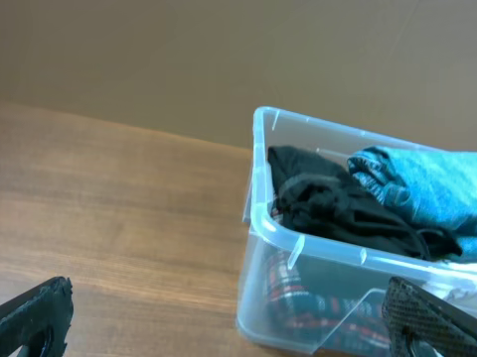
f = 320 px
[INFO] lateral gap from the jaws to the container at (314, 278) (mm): 60 right
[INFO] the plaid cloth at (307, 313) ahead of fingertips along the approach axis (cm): 10.9
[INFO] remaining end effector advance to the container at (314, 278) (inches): 4.0
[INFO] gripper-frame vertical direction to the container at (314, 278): down
